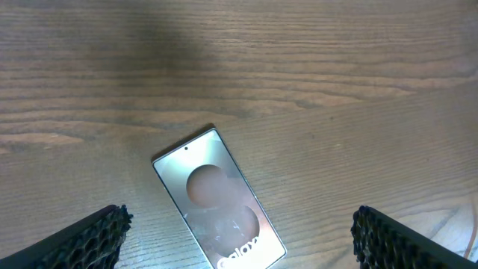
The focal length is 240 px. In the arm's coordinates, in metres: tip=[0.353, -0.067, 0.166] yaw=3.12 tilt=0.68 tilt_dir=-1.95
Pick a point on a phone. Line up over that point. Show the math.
Phone: pixel (206, 185)
Where the gripper would land: (195, 193)
Gap right in the picture ≈ 0.011 m
Gap up in the picture ≈ 0.008 m
Picture right, in the arm's axes = (cos(yaw), sin(yaw)) = (cos(3.12), sin(3.12)) = (-1.000, 0.022)
Picture up, in the arm's axes = (-sin(yaw), cos(yaw)) = (-0.022, -1.000)
Move = gap right × picture right + gap up × picture up = 0.011 × (-1.000, 0.022) + 0.008 × (-0.022, -1.000) = (-0.011, -0.008) m
Target = tip + move = (0.353, -0.067) + (-0.011, -0.008) = (0.342, -0.075) m
Length of the move = √((-0.011)² + (-0.008)²) = 0.014 m
Already lined up (within 0.02 m)? 0.014 < 0.02, so yes
